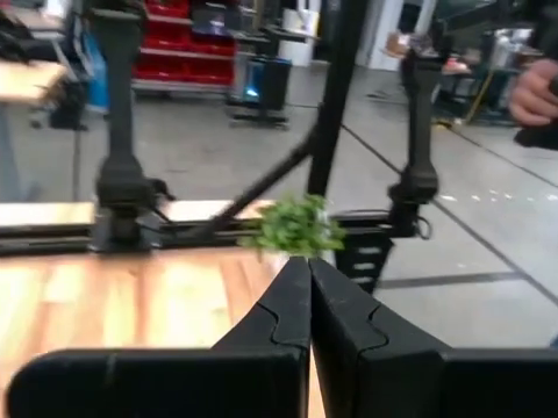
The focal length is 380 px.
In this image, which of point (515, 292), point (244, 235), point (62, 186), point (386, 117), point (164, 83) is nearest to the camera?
point (244, 235)

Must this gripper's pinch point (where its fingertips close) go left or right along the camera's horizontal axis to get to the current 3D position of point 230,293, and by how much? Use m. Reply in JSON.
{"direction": "left", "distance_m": 0.091}

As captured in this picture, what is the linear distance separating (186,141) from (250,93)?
1197 millimetres

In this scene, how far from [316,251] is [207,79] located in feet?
13.841

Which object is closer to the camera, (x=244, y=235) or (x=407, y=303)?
(x=244, y=235)

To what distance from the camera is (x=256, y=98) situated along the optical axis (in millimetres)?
4256

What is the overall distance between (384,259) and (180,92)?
4217 millimetres

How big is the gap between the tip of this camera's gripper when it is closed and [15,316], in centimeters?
58.9

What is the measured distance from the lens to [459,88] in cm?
553.2

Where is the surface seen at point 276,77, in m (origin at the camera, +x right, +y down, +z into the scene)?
(-0.031, -1.403, 4.012)

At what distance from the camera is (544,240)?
2.799 metres

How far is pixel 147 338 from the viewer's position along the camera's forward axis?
53.3cm

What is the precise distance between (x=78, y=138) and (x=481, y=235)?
3321 mm

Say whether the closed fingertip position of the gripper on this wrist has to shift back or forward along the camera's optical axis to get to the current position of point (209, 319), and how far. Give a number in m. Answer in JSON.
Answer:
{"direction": "forward", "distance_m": 0.471}

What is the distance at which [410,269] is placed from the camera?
2254mm

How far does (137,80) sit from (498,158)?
4.198m

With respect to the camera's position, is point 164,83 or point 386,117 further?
point 386,117

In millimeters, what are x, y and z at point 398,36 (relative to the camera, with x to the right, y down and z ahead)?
(1774, -2569, 5614)

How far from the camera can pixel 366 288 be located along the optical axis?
900 millimetres

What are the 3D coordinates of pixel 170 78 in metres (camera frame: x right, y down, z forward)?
(-1.243, -1.496, 4.289)

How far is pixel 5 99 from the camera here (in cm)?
157.8

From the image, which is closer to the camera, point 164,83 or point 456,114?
point 164,83

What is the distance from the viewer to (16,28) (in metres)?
2.018

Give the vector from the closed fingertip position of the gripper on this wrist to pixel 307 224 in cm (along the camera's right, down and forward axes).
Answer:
(3.9, 0.6, 52.1)

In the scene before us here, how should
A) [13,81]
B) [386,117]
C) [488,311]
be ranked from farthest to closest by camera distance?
[386,117] → [488,311] → [13,81]

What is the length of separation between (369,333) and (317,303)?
22 mm

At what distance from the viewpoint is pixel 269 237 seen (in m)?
0.621
